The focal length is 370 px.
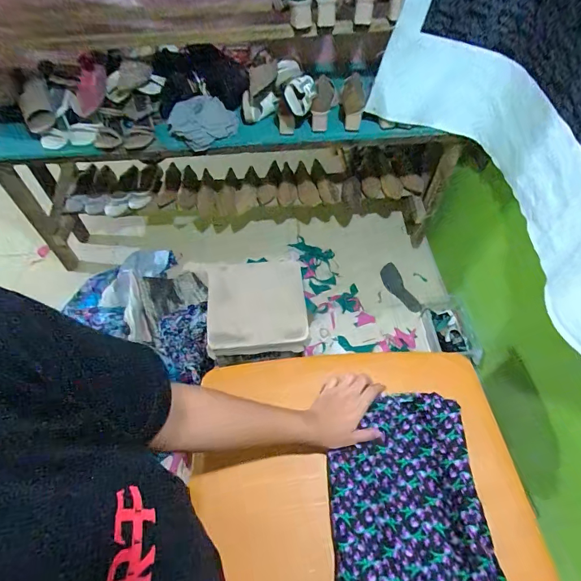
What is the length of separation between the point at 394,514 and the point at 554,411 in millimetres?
933

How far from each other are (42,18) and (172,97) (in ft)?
1.15

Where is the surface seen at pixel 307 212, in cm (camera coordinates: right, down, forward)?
(7.8, -35.6, 170.3)

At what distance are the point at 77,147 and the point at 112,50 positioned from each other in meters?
0.28

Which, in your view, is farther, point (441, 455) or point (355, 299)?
point (355, 299)

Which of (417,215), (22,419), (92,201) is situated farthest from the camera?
(417,215)

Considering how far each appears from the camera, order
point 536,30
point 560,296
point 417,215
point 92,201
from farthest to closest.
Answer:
point 417,215 → point 92,201 → point 536,30 → point 560,296

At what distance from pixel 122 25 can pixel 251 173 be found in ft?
2.26

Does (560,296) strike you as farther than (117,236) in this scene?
No

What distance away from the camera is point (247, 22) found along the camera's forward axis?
3.240 ft

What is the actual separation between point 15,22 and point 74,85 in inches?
7.31

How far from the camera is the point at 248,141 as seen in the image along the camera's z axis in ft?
3.81

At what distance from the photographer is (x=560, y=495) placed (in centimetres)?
107.0

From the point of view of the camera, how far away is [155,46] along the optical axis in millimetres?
1034

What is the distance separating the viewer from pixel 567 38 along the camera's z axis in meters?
0.79

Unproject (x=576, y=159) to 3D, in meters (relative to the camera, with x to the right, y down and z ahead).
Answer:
(0.599, -0.275, 0.784)

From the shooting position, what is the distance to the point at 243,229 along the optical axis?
5.659 ft

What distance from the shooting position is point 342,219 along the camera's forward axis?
1.75m

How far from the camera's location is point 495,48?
95.8cm

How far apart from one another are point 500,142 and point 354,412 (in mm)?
976

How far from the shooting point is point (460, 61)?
3.321 feet

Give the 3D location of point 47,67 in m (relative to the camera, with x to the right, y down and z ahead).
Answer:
(-0.698, -0.641, 1.077)
